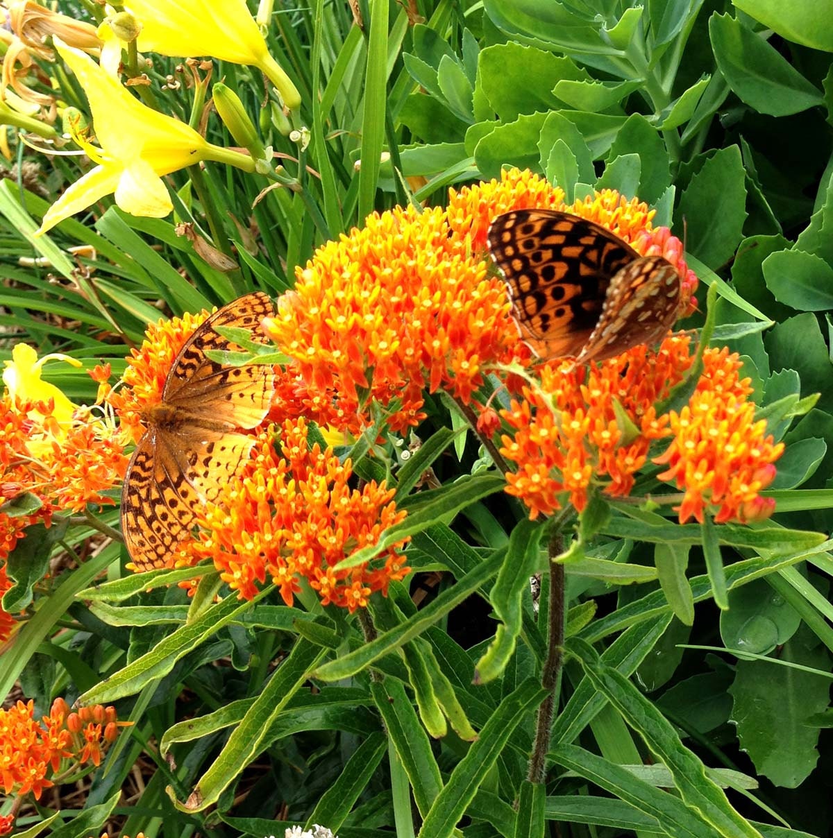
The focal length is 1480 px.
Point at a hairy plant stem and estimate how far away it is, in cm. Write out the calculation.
Position in the image: (550, 662)
Edge pixels: (539, 780), (559, 534)
Apparent span = √((559 − 539)² + (780 − 534)²) = 247 px
Real span ≈ 6.6 cm
Distance = focal length × real span / apparent span = 1480 × 6.6 / 247 = 39.5 cm
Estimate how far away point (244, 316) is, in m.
0.410
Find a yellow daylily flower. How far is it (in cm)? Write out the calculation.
Position in the image: (129, 148)
Edge pixels: (55, 46), (171, 204)
Apparent span = √((171 − 55)² + (204 − 46)²) = 196 px
Real span ≈ 5.8 cm
Distance = focal length × real span / apparent span = 1480 × 5.8 / 196 = 43.8 cm
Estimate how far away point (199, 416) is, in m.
0.425
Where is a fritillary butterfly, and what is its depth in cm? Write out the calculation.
Position in the image: (194, 435)
Edge pixels: (134, 568), (260, 291)
Apparent span = √((260 − 134)² + (568 − 291)²) = 304 px
Real span ≈ 8.5 cm
Distance = focal length × real span / apparent span = 1480 × 8.5 / 304 = 41.4 cm
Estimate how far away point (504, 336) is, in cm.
37.2
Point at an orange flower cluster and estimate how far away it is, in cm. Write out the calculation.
Position in the image: (627, 428)
Edge pixels: (511, 428), (783, 446)
Apparent span = √((783 − 511)² + (446 − 428)²) = 273 px
Real span ≈ 6.3 cm
Distance = focal length × real span / apparent span = 1480 × 6.3 / 273 = 34.2 cm
